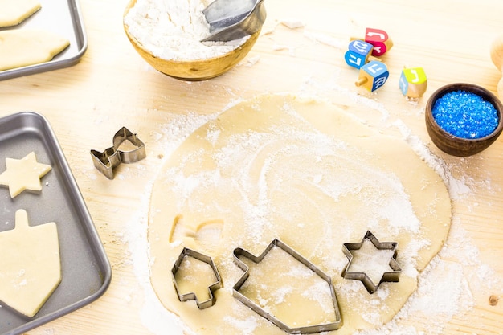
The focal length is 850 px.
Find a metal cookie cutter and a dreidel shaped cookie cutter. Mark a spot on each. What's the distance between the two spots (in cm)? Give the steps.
Metal cookie cutter: pixel (364, 275), depth ≈ 69.1 cm
Dreidel shaped cookie cutter: pixel (191, 293), depth ≈ 68.1 cm
Difference across the image ≈ 14.1 cm
Depth difference = 69.1 - 68.1 = 1.0 cm
Straight-line distance = √(difference across the image² + depth difference²) = √(14.1² + 1.0²) = 14.1 cm
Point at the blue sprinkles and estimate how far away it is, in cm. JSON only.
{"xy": [465, 115], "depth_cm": 75.1}
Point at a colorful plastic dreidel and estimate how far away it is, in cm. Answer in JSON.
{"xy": [373, 75], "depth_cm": 80.9}
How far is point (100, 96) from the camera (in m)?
0.830
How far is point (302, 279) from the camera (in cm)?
70.0
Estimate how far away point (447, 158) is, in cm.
78.2
